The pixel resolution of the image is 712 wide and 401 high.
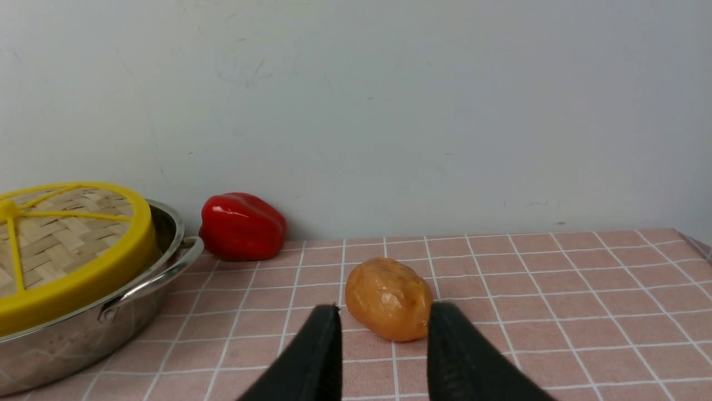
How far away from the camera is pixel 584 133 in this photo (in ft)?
1.840

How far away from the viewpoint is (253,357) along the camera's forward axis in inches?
16.73

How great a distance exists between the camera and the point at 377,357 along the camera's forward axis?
1.358 feet

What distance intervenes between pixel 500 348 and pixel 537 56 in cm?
30.3

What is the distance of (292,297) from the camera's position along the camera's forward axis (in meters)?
0.506

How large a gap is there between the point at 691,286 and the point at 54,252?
57.4 centimetres

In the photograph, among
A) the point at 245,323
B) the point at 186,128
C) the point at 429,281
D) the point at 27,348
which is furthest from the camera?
the point at 186,128

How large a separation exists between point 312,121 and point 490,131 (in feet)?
0.655

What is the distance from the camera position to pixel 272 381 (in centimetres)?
8.3

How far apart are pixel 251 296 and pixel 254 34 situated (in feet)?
0.892

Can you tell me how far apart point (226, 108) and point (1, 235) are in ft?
0.806

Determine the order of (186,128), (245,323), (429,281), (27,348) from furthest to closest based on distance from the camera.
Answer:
(186,128) > (429,281) > (245,323) > (27,348)

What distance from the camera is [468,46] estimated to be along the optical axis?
527 millimetres

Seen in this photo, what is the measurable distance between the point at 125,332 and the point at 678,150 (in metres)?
0.593

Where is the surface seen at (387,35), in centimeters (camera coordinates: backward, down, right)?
(-52.6, -18.1, 2.1)

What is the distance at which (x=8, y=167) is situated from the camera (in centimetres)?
60.3

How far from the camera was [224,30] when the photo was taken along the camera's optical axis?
0.532 m

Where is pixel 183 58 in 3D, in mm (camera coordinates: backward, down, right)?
(-545, -163, -197)

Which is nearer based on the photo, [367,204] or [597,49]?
[597,49]

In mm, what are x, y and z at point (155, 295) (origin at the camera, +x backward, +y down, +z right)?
(-459, 78, -191)

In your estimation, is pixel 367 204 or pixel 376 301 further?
pixel 367 204

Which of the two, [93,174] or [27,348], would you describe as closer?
[27,348]

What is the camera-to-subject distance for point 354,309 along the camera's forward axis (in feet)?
1.409
